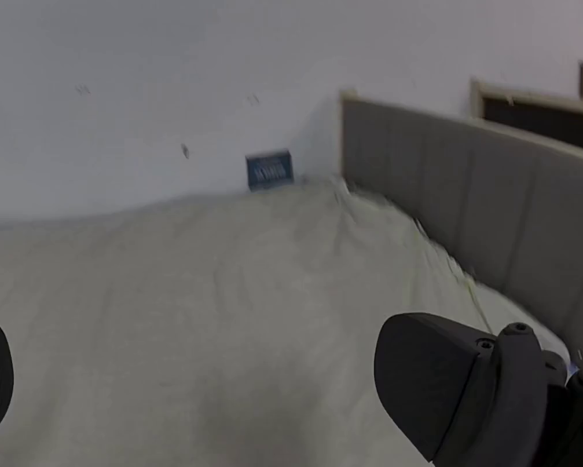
[request] Camera-to-surface at x=118, y=96 range? Answer in a sentence.
[reply] I'd estimate 94.7 cm.
[request] Camera-to-surface at x=391, y=142 range? Answer in a sentence.
[reply] I'd estimate 89.3 cm.
[request] Camera-to-surface at x=130, y=158 range? Answer in a sentence.
[reply] I'd estimate 106.1 cm.
[request] Camera-to-surface at x=201, y=388 range? Answer in a sentence.
[reply] I'd estimate 48.2 cm.
